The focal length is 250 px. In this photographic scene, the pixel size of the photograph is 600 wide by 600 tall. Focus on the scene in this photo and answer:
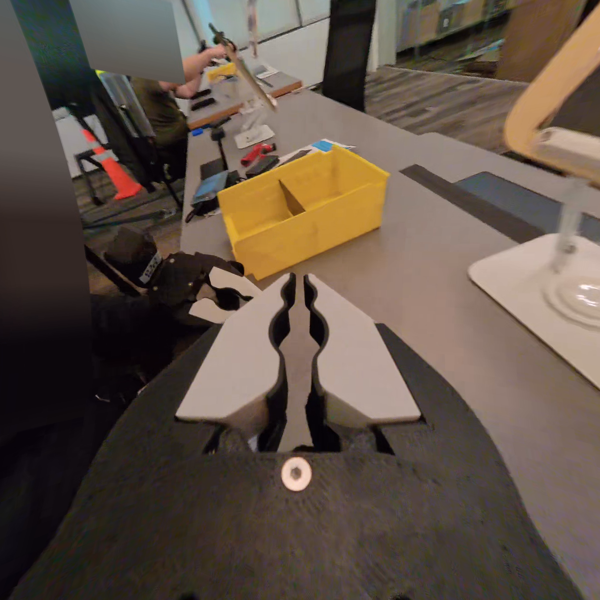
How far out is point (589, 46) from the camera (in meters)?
0.239

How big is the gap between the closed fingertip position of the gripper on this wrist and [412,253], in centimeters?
34.3

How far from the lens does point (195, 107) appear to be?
5.532 feet

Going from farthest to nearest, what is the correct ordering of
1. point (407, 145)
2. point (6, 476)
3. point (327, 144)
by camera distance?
point (327, 144) → point (407, 145) → point (6, 476)

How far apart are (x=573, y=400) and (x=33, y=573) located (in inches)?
14.99

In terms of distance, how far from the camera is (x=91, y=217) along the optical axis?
113.96 inches

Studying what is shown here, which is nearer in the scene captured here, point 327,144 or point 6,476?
point 6,476

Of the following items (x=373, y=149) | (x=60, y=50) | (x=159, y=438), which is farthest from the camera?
(x=60, y=50)

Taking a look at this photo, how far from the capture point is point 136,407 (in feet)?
0.214

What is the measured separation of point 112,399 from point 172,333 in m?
0.131

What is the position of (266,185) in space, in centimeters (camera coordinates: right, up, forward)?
(-7.4, 25.3, 55.7)

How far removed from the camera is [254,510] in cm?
4.5

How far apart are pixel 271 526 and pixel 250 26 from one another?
240.6cm

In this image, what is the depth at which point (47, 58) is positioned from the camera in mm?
2397

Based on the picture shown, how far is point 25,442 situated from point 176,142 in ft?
6.549

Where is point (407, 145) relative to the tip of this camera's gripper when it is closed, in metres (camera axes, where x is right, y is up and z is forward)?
(0.294, 0.408, 0.538)

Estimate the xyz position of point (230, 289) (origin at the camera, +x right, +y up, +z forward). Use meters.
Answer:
(-0.086, 0.013, 0.310)

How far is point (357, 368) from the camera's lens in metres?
0.077

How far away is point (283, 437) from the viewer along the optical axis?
0.959 ft

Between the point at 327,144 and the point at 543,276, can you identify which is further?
the point at 327,144

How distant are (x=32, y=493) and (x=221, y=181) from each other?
0.760 meters

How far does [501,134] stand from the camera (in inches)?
75.93

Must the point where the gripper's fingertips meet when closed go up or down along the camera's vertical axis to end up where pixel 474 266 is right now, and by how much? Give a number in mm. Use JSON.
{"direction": "up", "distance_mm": 36}

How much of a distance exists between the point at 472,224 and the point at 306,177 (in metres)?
0.349

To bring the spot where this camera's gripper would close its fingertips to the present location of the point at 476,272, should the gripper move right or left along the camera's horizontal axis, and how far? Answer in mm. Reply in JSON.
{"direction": "right", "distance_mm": 259}

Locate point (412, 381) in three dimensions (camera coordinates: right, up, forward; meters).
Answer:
(0.033, -0.024, 0.073)

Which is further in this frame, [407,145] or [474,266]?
[407,145]
